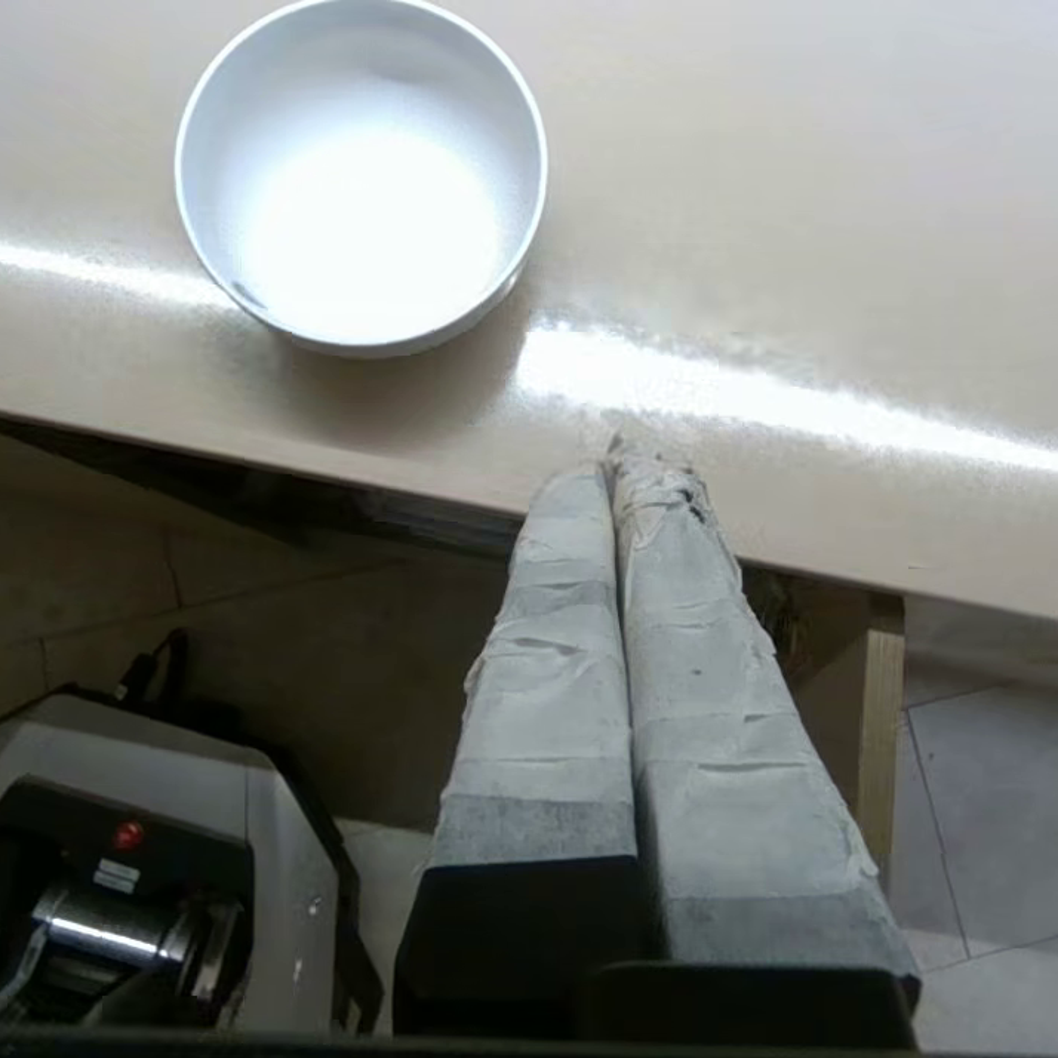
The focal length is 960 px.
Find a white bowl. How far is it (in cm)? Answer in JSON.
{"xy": [360, 153], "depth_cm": 35.3}
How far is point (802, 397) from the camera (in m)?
0.371
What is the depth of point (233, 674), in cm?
128.2
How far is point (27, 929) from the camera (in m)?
1.038
